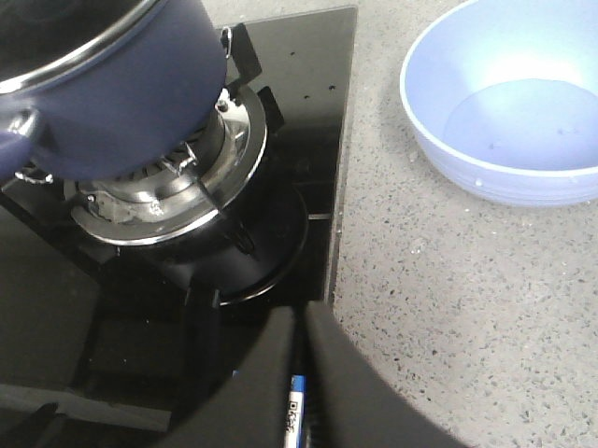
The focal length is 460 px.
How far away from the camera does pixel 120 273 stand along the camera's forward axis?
0.334 meters

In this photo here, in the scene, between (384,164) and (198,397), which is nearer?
(198,397)

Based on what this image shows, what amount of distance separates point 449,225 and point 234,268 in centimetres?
14.5

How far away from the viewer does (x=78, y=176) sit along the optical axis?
0.293 m

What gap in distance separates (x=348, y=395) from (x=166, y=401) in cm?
22.9

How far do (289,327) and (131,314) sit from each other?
236 millimetres

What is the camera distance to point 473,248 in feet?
0.920

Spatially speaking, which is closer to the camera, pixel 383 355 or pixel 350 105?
pixel 383 355

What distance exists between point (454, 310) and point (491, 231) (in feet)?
0.185

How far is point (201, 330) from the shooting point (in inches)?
11.49

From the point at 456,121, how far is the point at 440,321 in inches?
5.56

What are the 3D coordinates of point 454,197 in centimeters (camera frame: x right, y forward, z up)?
(10.0, 30.3, 1.1)

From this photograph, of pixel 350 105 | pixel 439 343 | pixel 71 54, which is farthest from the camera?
pixel 350 105

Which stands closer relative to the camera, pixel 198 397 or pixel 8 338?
pixel 198 397

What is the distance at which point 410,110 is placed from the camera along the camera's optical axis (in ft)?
0.837

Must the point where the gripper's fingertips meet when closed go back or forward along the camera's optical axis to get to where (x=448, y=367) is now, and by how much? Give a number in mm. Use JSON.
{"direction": "forward", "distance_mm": 130}

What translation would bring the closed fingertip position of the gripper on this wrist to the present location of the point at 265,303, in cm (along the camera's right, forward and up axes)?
(-2.4, 17.4, -2.5)

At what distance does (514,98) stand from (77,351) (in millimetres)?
341

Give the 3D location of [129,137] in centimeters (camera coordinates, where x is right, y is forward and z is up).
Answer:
(-10.3, 27.2, 4.5)

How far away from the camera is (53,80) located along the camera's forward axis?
0.747 ft

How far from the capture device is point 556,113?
11.93 inches

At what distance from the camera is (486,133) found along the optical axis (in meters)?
0.314

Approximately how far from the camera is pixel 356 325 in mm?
274

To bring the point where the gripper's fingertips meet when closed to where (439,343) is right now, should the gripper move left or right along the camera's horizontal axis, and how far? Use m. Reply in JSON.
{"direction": "right", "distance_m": 0.075}

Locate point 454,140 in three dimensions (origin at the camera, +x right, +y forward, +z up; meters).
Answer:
(0.104, 0.316, 0.051)

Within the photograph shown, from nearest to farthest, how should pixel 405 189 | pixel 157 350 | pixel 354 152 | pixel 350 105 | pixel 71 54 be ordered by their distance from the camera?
pixel 71 54 → pixel 157 350 → pixel 405 189 → pixel 354 152 → pixel 350 105

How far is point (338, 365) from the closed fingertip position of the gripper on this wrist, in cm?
3.2
